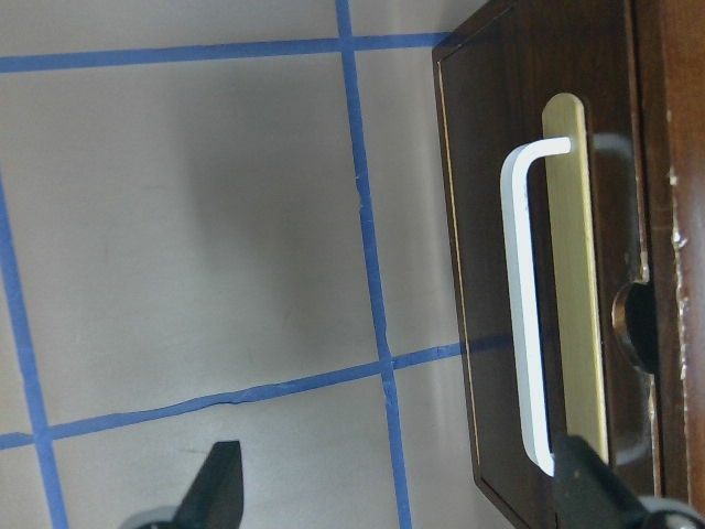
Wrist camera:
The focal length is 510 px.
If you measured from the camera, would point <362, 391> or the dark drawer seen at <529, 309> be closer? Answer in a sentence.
Of point <362, 391> and the dark drawer seen at <529, 309>, nearest the camera position is the dark drawer seen at <529, 309>.
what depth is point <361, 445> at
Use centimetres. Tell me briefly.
The camera is separated from point <361, 445> by 39.8 centimetres.
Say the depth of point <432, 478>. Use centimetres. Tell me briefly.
Measured from the camera, point <432, 478> is 41.5 centimetres away.
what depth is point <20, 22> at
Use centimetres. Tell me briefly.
The camera sees point <20, 22> at a depth of 32.0 centimetres.
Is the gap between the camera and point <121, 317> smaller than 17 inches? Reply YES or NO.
YES
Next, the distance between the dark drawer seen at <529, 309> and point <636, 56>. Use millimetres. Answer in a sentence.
Point <636, 56> lies at a distance from the dark drawer seen at <529, 309> of about 115 millimetres.
